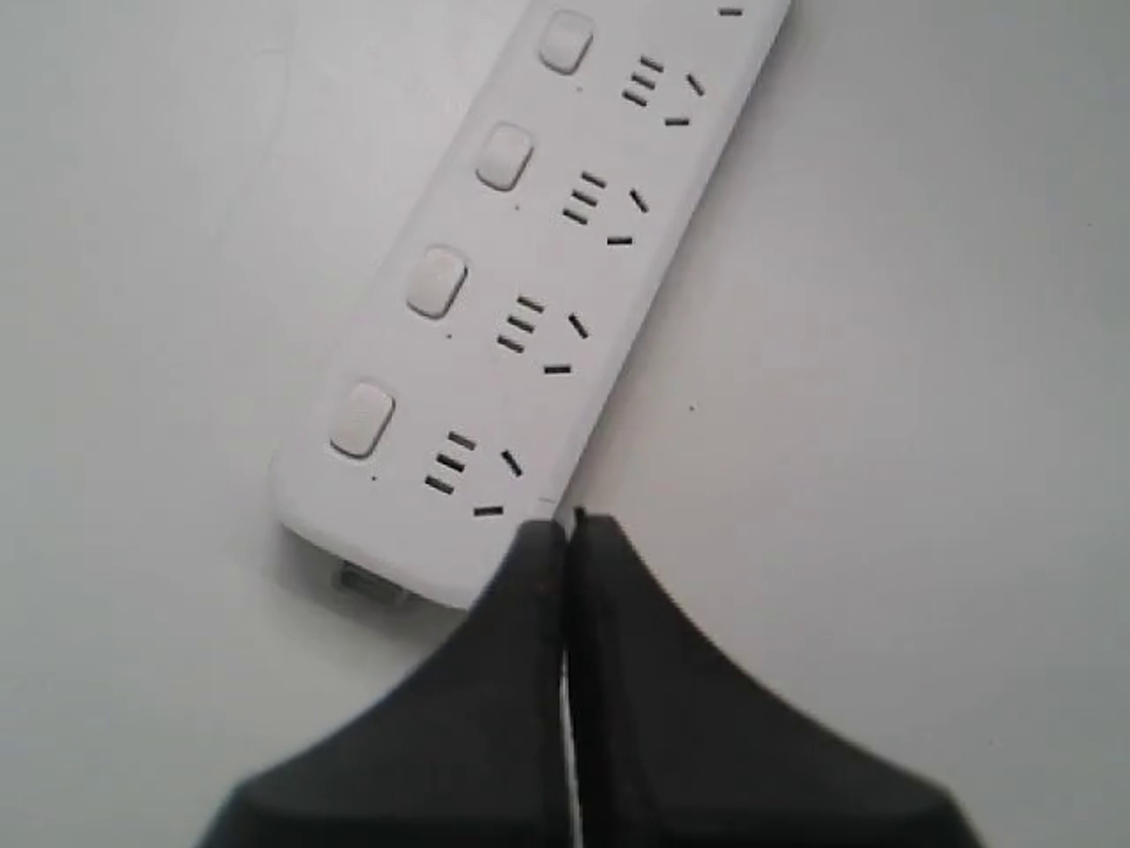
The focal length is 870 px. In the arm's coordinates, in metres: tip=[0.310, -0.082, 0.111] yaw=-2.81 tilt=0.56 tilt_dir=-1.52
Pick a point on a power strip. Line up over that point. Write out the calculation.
Power strip: pixel (477, 363)
Where the gripper would land: (487, 578)
Gap right in the image ≈ -0.006 m
Gap up in the image ≈ 0.057 m
Image right, in the arm's axes = (cos(yaw), sin(yaw)) = (cos(-2.81), sin(-2.81)) = (-0.946, -0.326)
Image up, in the arm's axes = (-sin(yaw), cos(yaw)) = (0.326, -0.946)
Move = gap right · image right + gap up · image up = -0.006 · (-0.946, -0.326) + 0.057 · (0.326, -0.946) = (0.024, -0.052) m
Target = tip + move = (0.310, -0.082) + (0.024, -0.052) = (0.334, -0.134) m
Distance to move = √(0.024² + (-0.052)²) = 0.057 m
Lined up to begin with (within 0.02 m)? 0.057 ≥ 0.02, so no
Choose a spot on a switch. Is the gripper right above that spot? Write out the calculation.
Switch: pixel (504, 158)
Where the gripper would land: (487, 578)
Gap right in the image ≈ 0.000 m
Gap up in the image ≈ 0.117 m
Image right, in the arm's axes = (cos(yaw), sin(yaw)) = (cos(-2.81), sin(-2.81)) = (-0.946, -0.326)
Image up, in the arm's axes = (-sin(yaw), cos(yaw)) = (0.326, -0.946)
Move = gap right · image right + gap up · image up = 0.000 · (-0.946, -0.326) + 0.117 · (0.326, -0.946) = (0.038, -0.111) m
Target = tip + move = (0.310, -0.082) + (0.038, -0.111) = (0.348, -0.193) m
Distance to move = √(0.038² + (-0.111)²) = 0.117 m
Lined up (within 0.02 m)? 0.117 ≥ 0.02, so no
